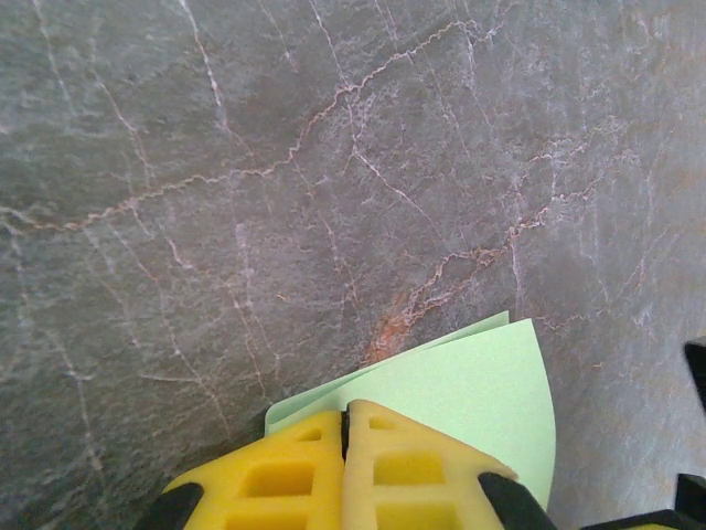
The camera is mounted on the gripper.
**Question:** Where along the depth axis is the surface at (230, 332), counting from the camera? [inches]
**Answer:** Looks like 3.1 in.

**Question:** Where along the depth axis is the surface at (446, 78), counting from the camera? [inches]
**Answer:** Looks like 4.5 in.

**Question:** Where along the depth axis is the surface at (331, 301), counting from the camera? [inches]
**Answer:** Looks like 3.6 in.

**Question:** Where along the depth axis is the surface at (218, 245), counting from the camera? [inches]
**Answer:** Looks like 3.0 in.

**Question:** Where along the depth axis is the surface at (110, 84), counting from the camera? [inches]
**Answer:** Looks like 2.5 in.

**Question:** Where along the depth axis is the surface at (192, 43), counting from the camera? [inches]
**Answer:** Looks like 2.8 in.

